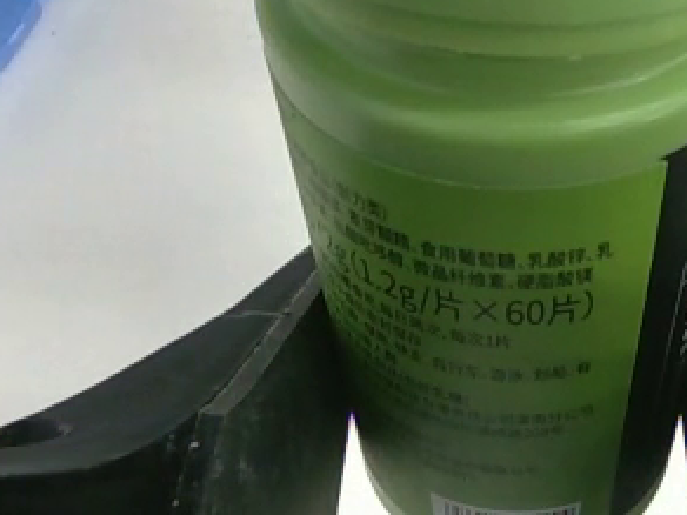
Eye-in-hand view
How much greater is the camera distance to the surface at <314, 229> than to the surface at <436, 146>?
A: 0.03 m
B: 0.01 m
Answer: A: 0.03 m
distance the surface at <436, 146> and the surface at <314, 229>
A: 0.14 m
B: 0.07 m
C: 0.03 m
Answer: C: 0.03 m
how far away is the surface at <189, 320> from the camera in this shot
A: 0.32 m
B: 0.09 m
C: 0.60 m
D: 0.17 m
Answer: A: 0.32 m
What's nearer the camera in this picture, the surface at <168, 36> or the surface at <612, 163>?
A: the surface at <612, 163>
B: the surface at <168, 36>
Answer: A: the surface at <612, 163>
